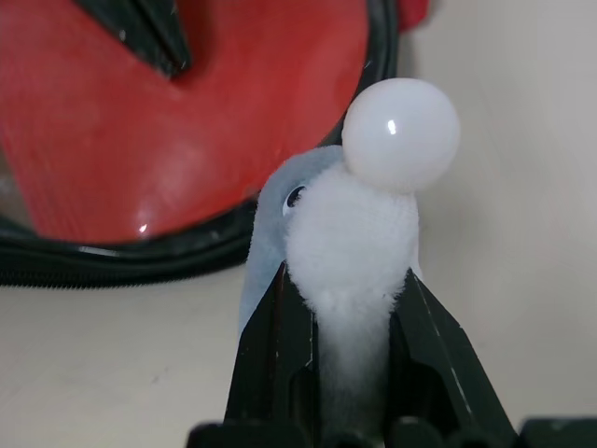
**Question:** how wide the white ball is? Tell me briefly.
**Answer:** Just about 0.021 m.

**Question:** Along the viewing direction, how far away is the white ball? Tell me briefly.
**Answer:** About 0.064 m.

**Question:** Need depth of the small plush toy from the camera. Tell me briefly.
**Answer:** 0.069 m, roughly.

